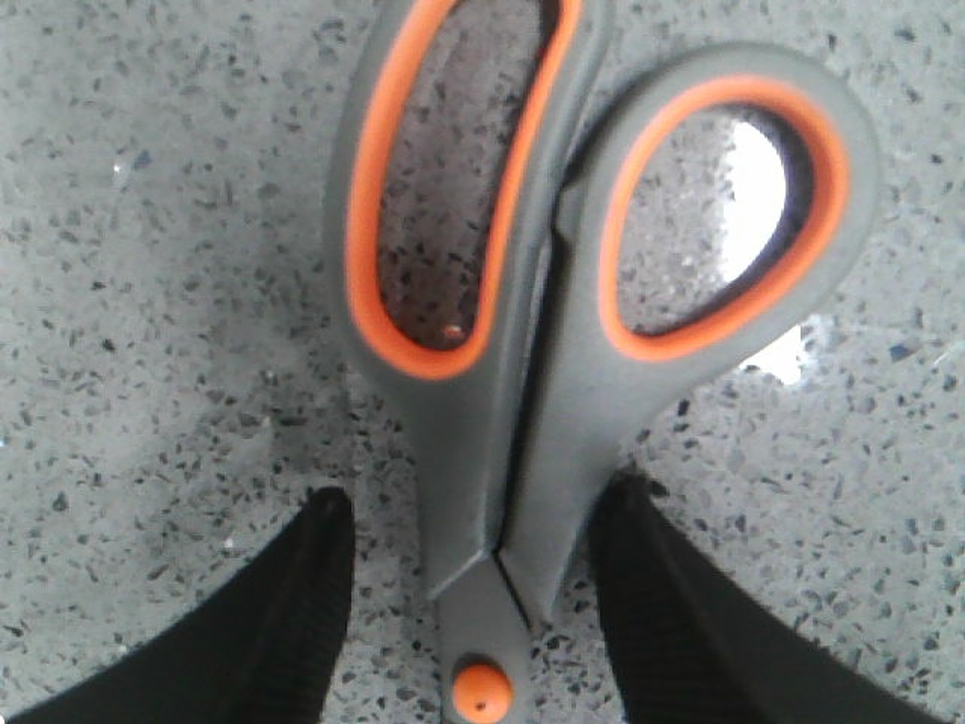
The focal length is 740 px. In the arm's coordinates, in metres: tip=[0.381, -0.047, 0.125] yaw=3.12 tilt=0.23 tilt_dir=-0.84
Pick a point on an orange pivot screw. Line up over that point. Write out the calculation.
Orange pivot screw: pixel (480, 687)
Where the gripper would land: (487, 523)
Error right in the picture ≈ 0.001 m
Error up in the picture ≈ -0.028 m
Picture right, in the arm's axes = (cos(yaw), sin(yaw)) = (cos(3.12), sin(3.12)) = (-1.000, 0.022)
Picture up, in the arm's axes = (-sin(yaw), cos(yaw)) = (-0.022, -1.000)
Move = error right × picture right + error up × picture up = 0.001 × (-1.000, 0.022) + (-0.028) × (-0.022, -1.000) = (0.000, 0.028) m
New position = tip + move = (0.381, -0.047) + (0.000, 0.028) = (0.381, -0.019) m
Distance to move = √(0.000² + 0.028²) = 0.028 m
Lined up before the move (within 0.02 m)? 0.028 ≥ 0.02, so no
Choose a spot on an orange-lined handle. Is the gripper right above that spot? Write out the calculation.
Orange-lined handle: pixel (775, 97)
Where the gripper would land: (487, 523)
Error right in the picture ≈ 0.039 m
Error up in the picture ≈ 0.070 m
Picture right, in the arm's axes = (cos(yaw), sin(yaw)) = (cos(3.12), sin(3.12)) = (-1.000, 0.022)
Picture up, in the arm's axes = (-sin(yaw), cos(yaw)) = (-0.022, -1.000)
Move = error right × picture right + error up × picture up = 0.039 × (-1.000, 0.022) + 0.070 × (-0.022, -1.000) = (-0.041, -0.069) m
New position = tip + move = (0.381, -0.047) + (-0.041, -0.069) = (0.340, -0.116) m
Distance to move = √((-0.041)² + (-0.069)²) = 0.080 m
Lined up (within 0.02 m)? 0.080 ≥ 0.02, so no
